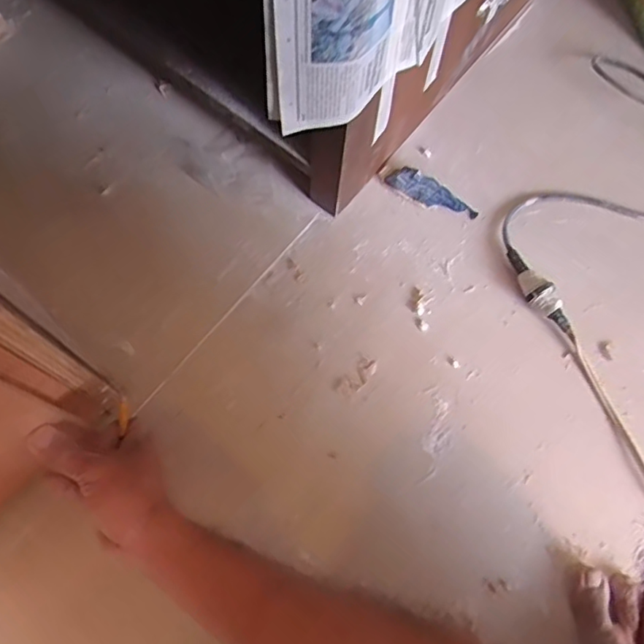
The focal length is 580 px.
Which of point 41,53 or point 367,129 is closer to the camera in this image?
point 367,129

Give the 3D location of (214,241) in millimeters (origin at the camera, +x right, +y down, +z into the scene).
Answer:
(-124, -93, 673)

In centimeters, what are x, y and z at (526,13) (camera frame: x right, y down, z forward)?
(27.1, -41.0, 77.5)

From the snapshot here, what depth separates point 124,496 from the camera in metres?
0.44

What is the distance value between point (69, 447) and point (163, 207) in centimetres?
32.1

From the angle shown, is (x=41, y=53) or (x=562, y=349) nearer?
(x=562, y=349)

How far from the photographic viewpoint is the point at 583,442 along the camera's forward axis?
0.61m

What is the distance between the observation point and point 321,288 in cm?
66.5

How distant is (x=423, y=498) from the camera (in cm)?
59.8

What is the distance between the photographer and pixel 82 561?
22.24 inches

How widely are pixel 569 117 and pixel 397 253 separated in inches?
15.07

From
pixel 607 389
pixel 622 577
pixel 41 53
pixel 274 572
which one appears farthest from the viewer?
pixel 41 53

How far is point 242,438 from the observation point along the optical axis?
0.61 m

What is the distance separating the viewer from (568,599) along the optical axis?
21.91 inches

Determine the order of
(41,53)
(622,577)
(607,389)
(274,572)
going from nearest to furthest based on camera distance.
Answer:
(274,572) → (622,577) → (607,389) → (41,53)

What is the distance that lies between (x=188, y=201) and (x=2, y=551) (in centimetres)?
41.1

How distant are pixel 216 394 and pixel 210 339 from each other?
0.06m

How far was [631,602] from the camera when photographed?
548mm

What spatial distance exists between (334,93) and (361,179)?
20.2cm

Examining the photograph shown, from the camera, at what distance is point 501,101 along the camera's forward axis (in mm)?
954

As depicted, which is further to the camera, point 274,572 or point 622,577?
point 622,577

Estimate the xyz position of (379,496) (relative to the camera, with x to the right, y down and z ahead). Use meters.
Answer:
(0.058, 0.178, 0.595)

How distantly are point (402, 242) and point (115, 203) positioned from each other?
1.110ft
